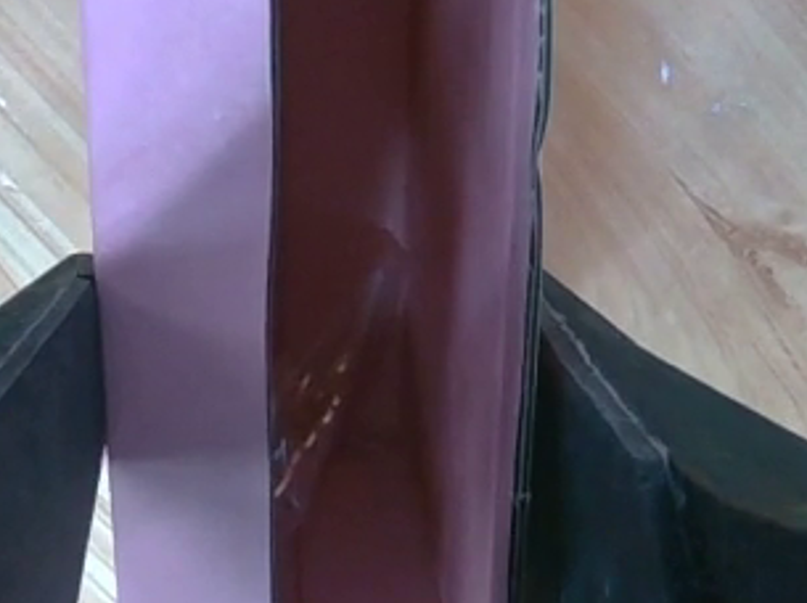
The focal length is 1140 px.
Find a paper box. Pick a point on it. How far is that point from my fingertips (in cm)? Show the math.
Where the fingertips would meet: pixel (252, 284), depth ≈ 14.9 cm
Paper box: pixel (181, 48), depth ≈ 11.7 cm
Forward = object depth − fingertip depth = 11.7 − 14.9 = -3.2 cm
Right of the fingertips ≈ -0.6 cm
Down from the fingertips ≈ -2.8 cm
Total distance = √(forward² + right² + down²) = √((-3.2)² + (-0.6)² + (-2.8)²) = 4.3 cm
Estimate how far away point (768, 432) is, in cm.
8.7
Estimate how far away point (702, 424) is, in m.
0.087
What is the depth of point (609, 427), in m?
0.088
